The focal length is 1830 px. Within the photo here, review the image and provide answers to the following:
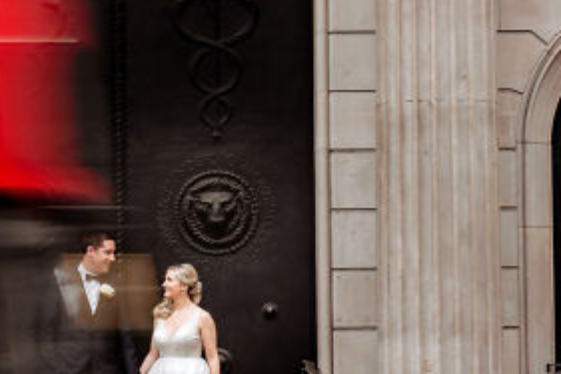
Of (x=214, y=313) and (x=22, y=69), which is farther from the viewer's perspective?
(x=214, y=313)

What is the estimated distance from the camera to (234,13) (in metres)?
13.4

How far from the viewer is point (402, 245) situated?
40.0ft

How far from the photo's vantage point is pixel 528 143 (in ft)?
43.0

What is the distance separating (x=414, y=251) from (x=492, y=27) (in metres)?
1.61

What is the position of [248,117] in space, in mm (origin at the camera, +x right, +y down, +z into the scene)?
(-233, -509, 13350)

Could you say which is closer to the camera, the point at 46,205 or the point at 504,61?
the point at 46,205

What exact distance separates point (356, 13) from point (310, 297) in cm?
206

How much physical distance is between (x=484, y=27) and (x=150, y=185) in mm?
2713

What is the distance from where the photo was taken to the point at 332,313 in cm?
1287

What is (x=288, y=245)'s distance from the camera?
13251 millimetres

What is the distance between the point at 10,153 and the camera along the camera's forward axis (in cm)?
637

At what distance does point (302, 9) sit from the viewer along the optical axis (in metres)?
13.4

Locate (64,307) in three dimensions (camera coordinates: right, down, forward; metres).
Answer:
(-1.51, 0.84, 12.76)

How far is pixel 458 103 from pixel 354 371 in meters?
2.08

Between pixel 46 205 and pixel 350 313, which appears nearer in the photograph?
pixel 46 205

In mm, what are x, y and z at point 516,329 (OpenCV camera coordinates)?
(1660, 1000, 12988)

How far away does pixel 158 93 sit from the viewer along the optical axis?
13.3 meters

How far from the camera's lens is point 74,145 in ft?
44.0

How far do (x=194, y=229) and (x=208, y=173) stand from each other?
42 centimetres

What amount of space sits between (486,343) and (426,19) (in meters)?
2.18
